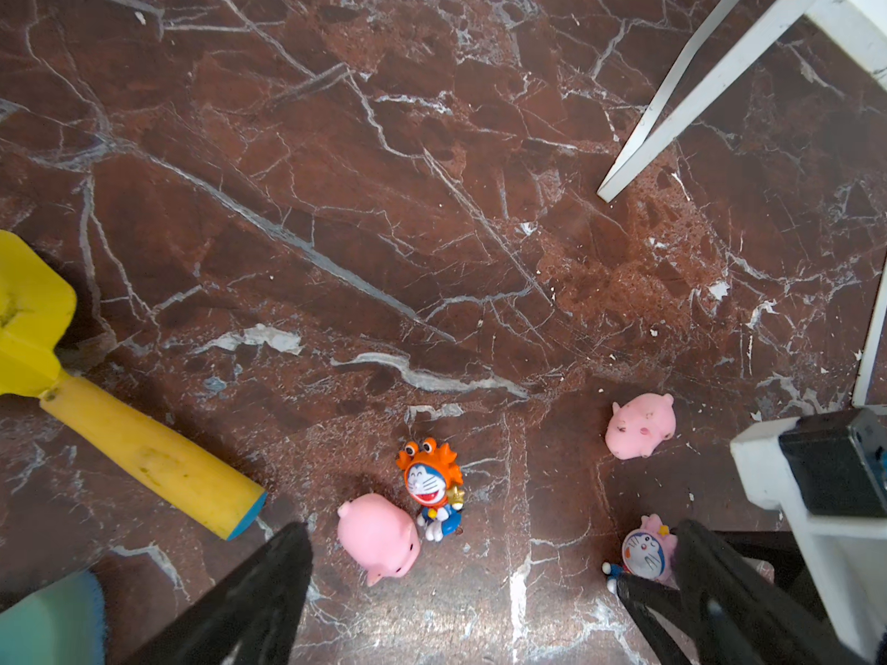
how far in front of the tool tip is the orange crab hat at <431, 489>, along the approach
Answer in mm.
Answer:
84 mm
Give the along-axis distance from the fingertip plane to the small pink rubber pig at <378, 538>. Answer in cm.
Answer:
6.7 cm
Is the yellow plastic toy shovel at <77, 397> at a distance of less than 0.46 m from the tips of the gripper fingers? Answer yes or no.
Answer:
yes
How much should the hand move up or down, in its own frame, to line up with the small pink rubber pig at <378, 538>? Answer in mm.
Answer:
down by 88 mm
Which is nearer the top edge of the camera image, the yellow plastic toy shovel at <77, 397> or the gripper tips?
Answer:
the yellow plastic toy shovel at <77, 397>
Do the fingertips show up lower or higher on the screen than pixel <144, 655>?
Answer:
higher
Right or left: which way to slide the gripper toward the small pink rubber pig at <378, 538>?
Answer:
left
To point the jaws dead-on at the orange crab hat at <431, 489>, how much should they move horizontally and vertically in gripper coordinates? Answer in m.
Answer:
left by 0.031 m and down by 0.075 m
